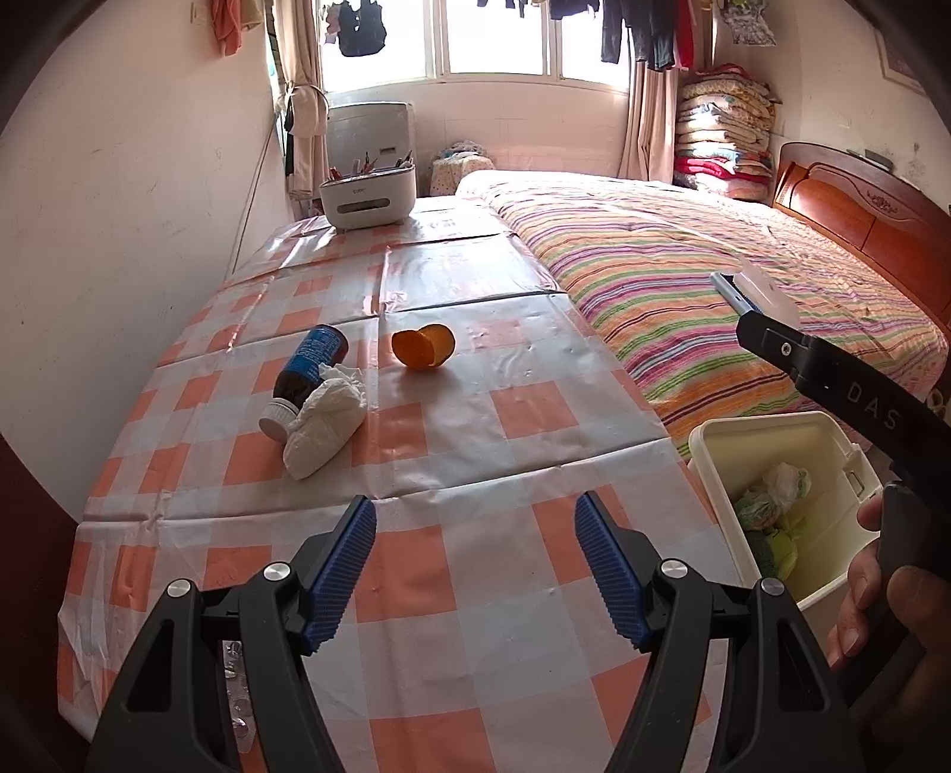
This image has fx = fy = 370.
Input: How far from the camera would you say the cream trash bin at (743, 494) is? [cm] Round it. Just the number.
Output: 30
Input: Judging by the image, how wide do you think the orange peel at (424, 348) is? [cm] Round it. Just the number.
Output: 4
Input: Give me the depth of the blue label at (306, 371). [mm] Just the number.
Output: 272
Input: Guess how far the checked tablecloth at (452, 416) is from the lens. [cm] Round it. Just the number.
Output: 28
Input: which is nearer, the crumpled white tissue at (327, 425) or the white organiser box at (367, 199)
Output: crumpled white tissue
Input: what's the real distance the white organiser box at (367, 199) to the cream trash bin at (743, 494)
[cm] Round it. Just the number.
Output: 79
